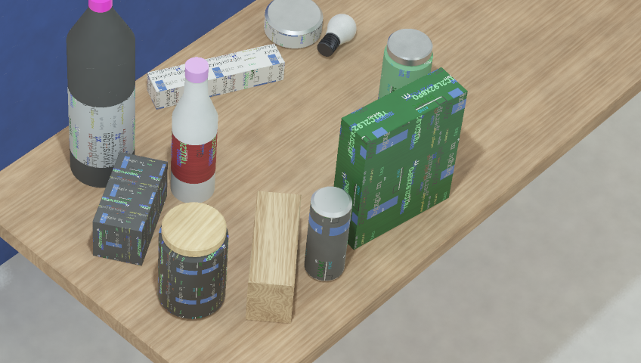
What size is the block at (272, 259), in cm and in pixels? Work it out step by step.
Actual size ≈ 17.1 cm
Endpoints: (268, 321), (278, 193)
Apparent size = √((278 - 268)² + (321 - 193)²) = 128 px
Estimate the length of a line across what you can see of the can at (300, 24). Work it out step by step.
Actual size ≈ 8.4 cm
Endpoints: (264, 24), (322, 24)
Apparent size = 322 - 264 = 58 px
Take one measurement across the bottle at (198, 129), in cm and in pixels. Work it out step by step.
Actual size ≈ 5.9 cm
Endpoints: (171, 129), (217, 130)
Apparent size = √((217 - 171)² + (130 - 129)²) = 46 px
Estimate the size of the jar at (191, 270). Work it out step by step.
Actual size ≈ 15.4 cm
Endpoints: (189, 318), (195, 203)
Apparent size = √((195 - 189)² + (318 - 203)²) = 115 px
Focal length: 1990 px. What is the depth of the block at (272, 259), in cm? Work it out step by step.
Depth = focal length · actual size / apparent size = 1990 · 17.1 / 128 = 265.9 cm
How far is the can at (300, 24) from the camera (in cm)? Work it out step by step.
Depth = focal length · actual size / apparent size = 1990 · 8.4 / 58 = 288.2 cm
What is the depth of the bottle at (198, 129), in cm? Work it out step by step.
Depth = focal length · actual size / apparent size = 1990 · 5.9 / 46 = 255.2 cm
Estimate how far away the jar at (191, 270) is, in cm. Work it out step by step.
Depth = focal length · actual size / apparent size = 1990 · 15.4 / 115 = 266.5 cm
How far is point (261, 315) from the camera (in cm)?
254.0
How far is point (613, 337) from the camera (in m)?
3.484
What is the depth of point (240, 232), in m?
2.647
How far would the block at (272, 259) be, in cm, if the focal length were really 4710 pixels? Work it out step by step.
Depth = focal length · actual size / apparent size = 4710 · 17.1 / 128 = 629.2 cm
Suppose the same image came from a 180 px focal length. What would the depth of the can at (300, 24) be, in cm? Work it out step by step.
Depth = focal length · actual size / apparent size = 180 · 8.4 / 58 = 26.1 cm
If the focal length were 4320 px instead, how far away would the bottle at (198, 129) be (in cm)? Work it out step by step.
Depth = focal length · actual size / apparent size = 4320 · 5.9 / 46 = 554.1 cm
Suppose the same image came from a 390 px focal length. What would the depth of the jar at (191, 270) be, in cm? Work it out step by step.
Depth = focal length · actual size / apparent size = 390 · 15.4 / 115 = 52.2 cm
